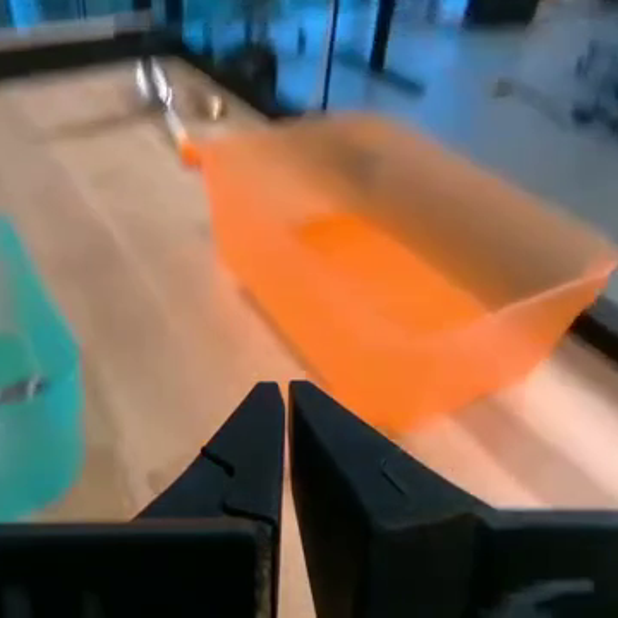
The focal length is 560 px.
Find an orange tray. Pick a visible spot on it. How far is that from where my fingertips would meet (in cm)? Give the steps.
Where the fingertips would meet: at (288, 405), depth ≈ 10.9 cm
Orange tray: at (423, 280), depth ≈ 33.0 cm
Forward = object depth - fingertip depth = 33.0 - 10.9 = 22.1 cm
Right of the fingertips ≈ 10.2 cm
Down from the fingertips ≈ -3.6 cm
Straight-line distance = √(forward² + right² + down²) = √(22.1² + 10.2² + (-3.6)²) = 24.6 cm
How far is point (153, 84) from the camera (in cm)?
52.9
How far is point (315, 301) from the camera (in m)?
0.249
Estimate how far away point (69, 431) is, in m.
0.200
